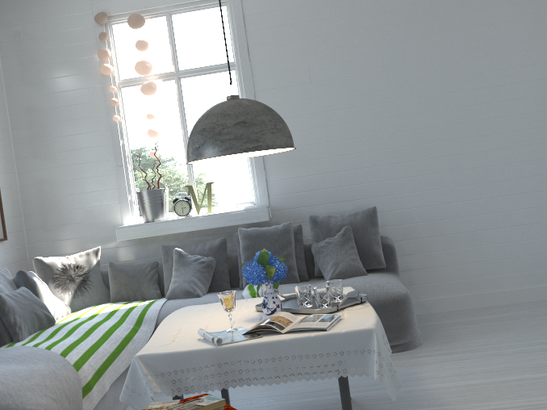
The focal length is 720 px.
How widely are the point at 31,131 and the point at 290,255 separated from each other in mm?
2962

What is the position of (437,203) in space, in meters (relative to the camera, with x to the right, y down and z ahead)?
(1.57, -0.01, 6.92)

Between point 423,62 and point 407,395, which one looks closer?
point 407,395

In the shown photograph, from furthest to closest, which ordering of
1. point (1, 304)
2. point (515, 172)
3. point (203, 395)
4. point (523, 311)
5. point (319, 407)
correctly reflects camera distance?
point (515, 172) → point (523, 311) → point (1, 304) → point (319, 407) → point (203, 395)

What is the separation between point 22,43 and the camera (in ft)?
23.3

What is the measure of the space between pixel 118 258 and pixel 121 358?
86.0 inches

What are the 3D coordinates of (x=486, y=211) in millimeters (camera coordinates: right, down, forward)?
(2021, 57, 6894)

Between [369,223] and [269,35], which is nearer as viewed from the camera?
[369,223]

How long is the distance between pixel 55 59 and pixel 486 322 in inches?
189

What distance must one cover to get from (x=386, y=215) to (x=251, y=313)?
10.5 feet

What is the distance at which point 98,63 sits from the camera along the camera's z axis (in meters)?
7.07

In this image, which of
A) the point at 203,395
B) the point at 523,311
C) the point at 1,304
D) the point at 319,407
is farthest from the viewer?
the point at 523,311

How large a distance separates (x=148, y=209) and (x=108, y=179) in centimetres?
61

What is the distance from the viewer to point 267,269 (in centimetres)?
378

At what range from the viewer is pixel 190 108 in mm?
7103

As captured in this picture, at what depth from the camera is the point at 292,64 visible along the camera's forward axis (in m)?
6.96

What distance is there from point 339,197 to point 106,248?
7.81 feet

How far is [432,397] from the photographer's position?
14.4 feet

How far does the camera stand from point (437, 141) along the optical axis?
690cm

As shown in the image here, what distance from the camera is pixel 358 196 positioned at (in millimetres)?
6963

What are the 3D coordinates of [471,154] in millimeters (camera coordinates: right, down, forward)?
(1876, -479, 6885)

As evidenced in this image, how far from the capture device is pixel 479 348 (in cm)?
541

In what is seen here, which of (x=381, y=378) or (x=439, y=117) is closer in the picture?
(x=381, y=378)
